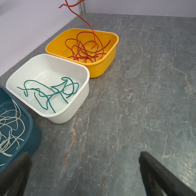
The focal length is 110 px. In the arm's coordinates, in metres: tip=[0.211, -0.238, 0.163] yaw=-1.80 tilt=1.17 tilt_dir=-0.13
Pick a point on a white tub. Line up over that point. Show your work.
White tub: pixel (69, 112)
Spot straight below the gripper: (99, 179)
Error right in the image ~ -0.053 m
Error up in the image ~ 0.120 m
Image right, in the arm's axes = (cos(yaw), sin(yaw)) = (cos(-1.80), sin(-1.80)) = (-0.227, -0.974)
Image up, in the arm's axes = (-sin(yaw), cos(yaw)) = (0.974, -0.227)
Move = error right * image right + error up * image up = -0.053 * (-0.227, -0.974) + 0.120 * (0.974, -0.227) = (0.129, 0.024) m
New position = tip + move = (0.211, -0.238) + (0.129, 0.024) = (0.340, -0.214) m
Distance to move = sqrt(0.129**2 + 0.024**2) = 0.131 m
Lined up to begin with (within 0.02 m)? 0.131 >= 0.02, so no
